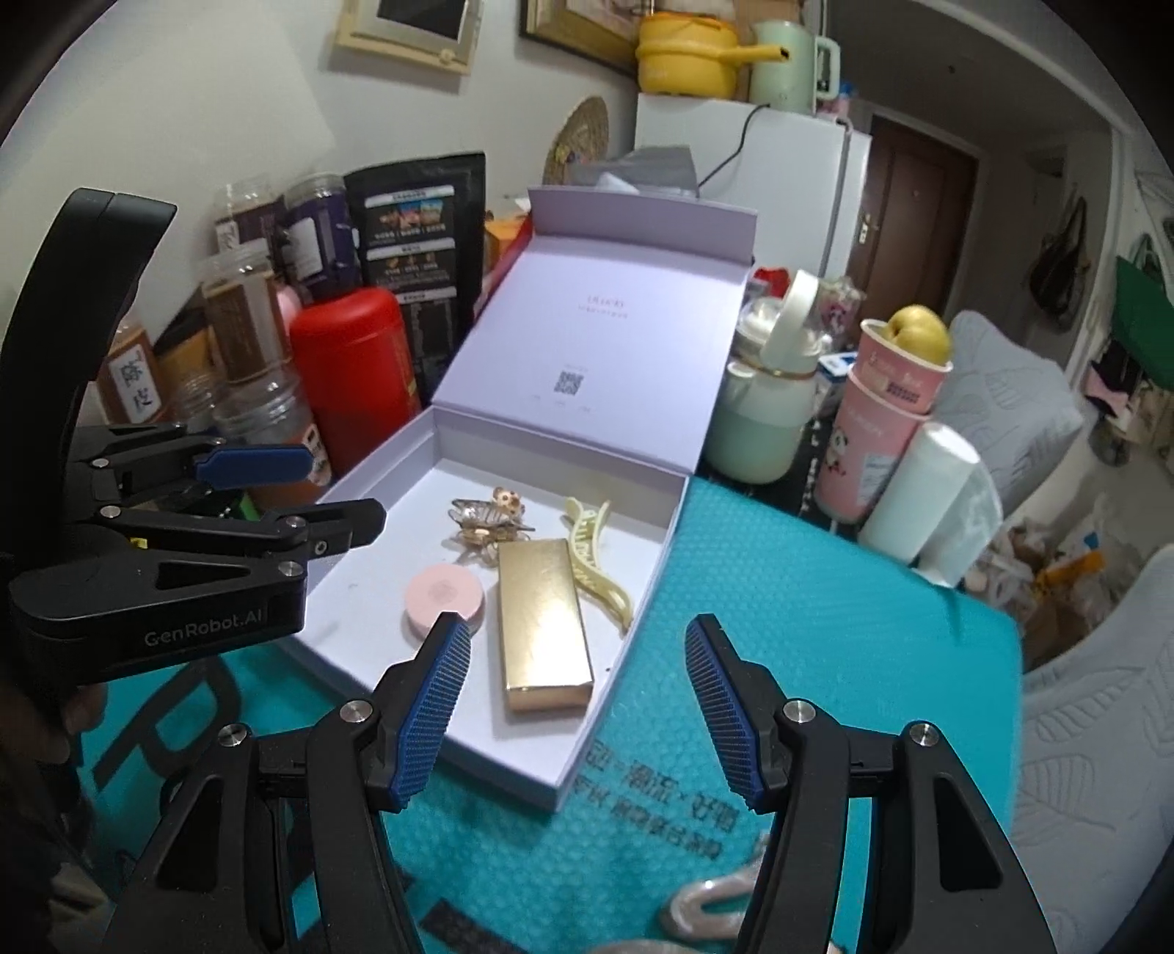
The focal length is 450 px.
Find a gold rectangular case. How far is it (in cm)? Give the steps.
Location: (544, 624)
Endpoints: (499, 628), (583, 622)
Apparent span = √((583 − 499)² + (628 − 622)²) = 84 px
True span ≈ 4.5 cm
Depth = focal length × true span / apparent span = 450 × 4.5 / 84 = 24.1 cm
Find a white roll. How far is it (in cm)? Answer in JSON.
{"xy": [918, 492], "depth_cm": 29.2}
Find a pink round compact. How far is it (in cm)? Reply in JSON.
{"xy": [445, 599], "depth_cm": 26.1}
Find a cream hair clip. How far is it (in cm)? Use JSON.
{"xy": [592, 572], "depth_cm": 28.6}
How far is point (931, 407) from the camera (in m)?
0.28
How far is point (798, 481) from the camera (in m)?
0.41
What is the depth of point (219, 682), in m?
0.22
